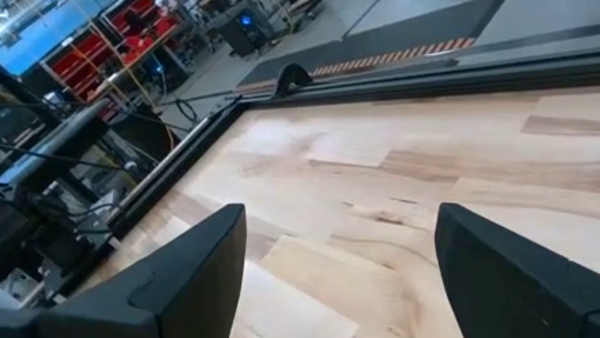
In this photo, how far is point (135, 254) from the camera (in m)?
0.64

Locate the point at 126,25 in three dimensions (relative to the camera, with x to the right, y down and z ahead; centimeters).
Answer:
(-168.1, -138.8, 423.3)

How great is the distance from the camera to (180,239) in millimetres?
84

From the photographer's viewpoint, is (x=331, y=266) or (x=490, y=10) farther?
(x=490, y=10)

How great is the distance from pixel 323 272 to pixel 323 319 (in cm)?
4.5

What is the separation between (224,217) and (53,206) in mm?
692

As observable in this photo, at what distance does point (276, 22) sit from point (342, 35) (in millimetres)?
1333

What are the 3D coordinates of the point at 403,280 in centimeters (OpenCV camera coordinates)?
(7.1, 7.6, 30.8)

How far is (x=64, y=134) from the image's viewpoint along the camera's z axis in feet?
3.70

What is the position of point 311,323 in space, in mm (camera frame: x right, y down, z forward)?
(8, 113, 332)

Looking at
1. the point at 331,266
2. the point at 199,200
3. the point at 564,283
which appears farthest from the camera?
the point at 199,200

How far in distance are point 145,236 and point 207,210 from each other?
13.8 centimetres

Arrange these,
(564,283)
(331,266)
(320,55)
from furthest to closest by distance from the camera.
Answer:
(320,55) > (331,266) > (564,283)

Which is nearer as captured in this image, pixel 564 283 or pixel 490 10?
pixel 564 283

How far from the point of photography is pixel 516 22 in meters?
2.03

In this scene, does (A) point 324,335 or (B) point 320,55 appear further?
(B) point 320,55

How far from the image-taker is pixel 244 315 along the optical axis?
0.39 m

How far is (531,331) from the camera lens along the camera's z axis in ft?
0.23

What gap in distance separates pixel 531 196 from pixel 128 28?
4.57m

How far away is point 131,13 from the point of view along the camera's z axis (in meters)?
4.22

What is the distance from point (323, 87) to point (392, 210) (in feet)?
0.97

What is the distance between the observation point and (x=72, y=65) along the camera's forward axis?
4111 millimetres

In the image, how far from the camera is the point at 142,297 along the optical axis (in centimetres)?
6.4
